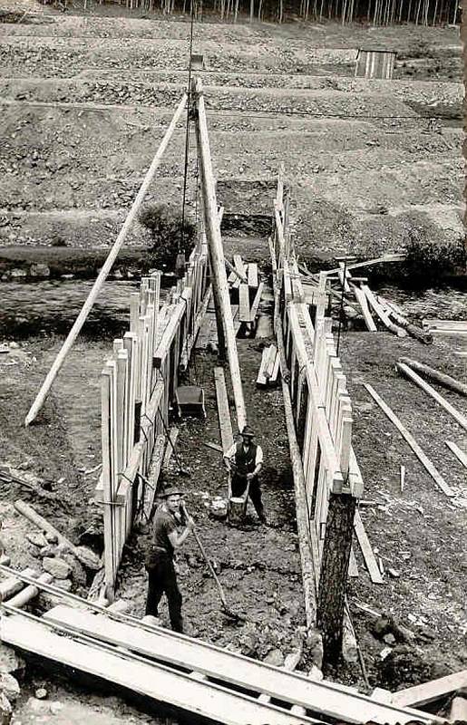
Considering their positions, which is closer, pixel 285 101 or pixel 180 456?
pixel 180 456

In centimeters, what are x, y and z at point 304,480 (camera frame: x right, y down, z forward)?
(79, 132, 943)

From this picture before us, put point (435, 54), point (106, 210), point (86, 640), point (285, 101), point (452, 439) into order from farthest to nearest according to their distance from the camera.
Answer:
point (435, 54) → point (285, 101) → point (106, 210) → point (452, 439) → point (86, 640)

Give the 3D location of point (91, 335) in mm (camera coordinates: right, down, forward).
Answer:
(-2748, -516, 16281)

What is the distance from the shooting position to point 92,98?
35594 mm

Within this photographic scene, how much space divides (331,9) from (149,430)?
47182 millimetres

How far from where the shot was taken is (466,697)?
5.00 metres

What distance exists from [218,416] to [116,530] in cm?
470

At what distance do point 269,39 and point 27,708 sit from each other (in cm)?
4495

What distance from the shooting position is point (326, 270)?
79.7 ft

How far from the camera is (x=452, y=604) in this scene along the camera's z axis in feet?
26.2

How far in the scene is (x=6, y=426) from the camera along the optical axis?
37.0 feet

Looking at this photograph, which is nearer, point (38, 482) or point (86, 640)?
point (86, 640)

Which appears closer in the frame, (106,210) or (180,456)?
(180,456)

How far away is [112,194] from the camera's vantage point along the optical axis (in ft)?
97.0

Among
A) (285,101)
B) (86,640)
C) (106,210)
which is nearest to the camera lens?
(86,640)

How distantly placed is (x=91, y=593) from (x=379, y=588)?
277cm

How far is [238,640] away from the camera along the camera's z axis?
23.1 ft

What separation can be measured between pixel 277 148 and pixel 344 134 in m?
3.25

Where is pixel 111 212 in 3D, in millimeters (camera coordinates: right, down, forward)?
(-4127, -5097, 28641)

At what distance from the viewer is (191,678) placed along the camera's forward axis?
5.49 m

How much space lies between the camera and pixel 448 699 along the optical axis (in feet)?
19.0

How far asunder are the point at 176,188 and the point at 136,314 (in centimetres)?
2179
